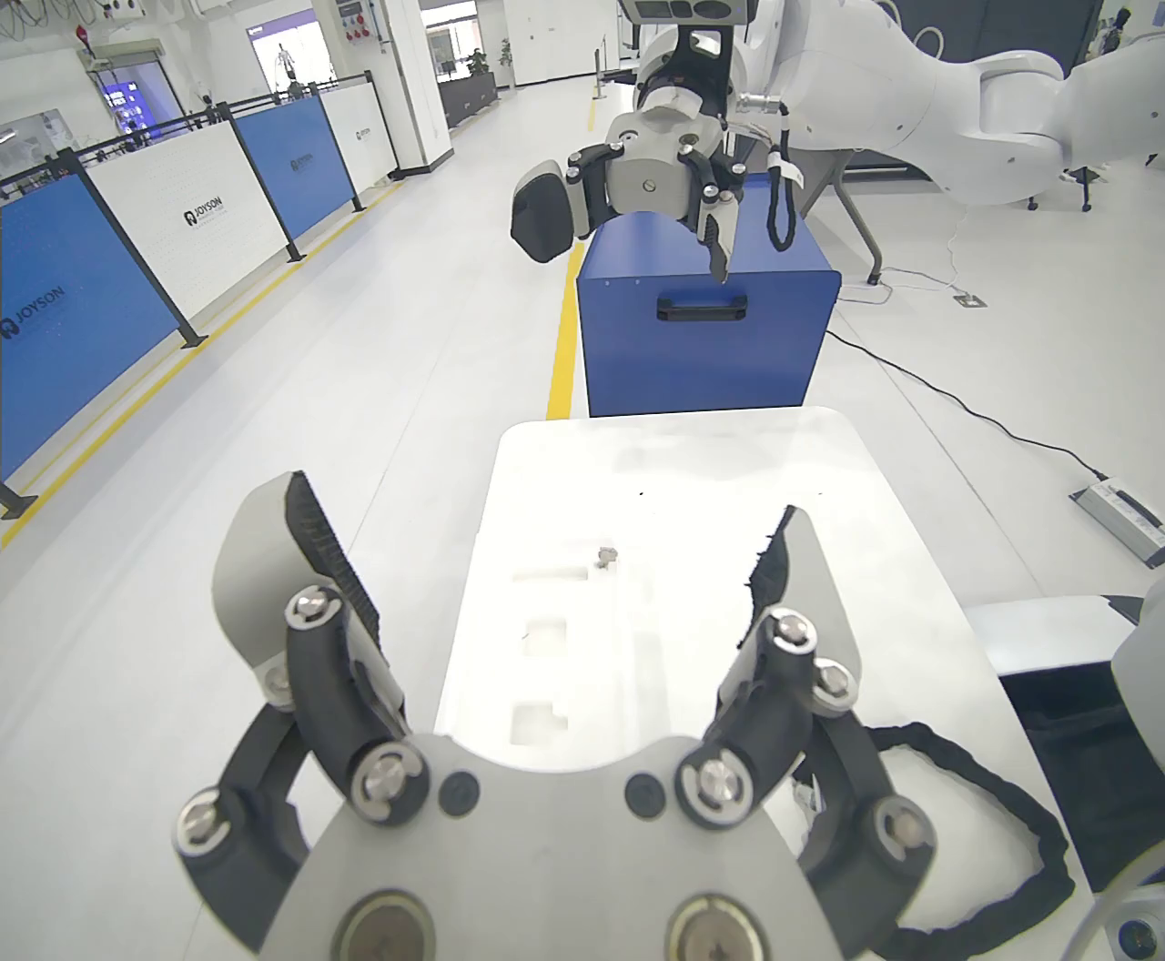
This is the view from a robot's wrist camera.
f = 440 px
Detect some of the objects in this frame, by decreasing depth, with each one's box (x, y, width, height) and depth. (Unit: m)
1. white partition panel: [321, 83, 77, 110]; 4.423 m
2. blue partition panel: [238, 97, 114, 141]; 3.596 m
3. white partition panel: [89, 123, 198, 195]; 2.755 m
4. blue cabinet: [577, 176, 264, 240]; 0.756 m
5. small metal part: [285, 585, 57, 46]; 0.080 m
6. small metal part: [813, 657, 46, 60]; 0.075 m
7. small metal part: [871, 795, 65, 67]; 0.060 m
8. small metal part: [174, 788, 56, 68]; 0.059 m
9. small metal part: [438, 771, 43, 46]; 0.059 m
10. small metal part: [624, 773, 42, 47]; 0.059 m
11. small metal part: [350, 742, 73, 81]; 0.058 m
12. small metal part: [678, 749, 76, 79]; 0.057 m
13. small metal part: [331, 891, 104, 70]; 0.048 m
14. small metal part: [667, 895, 99, 66]; 0.047 m

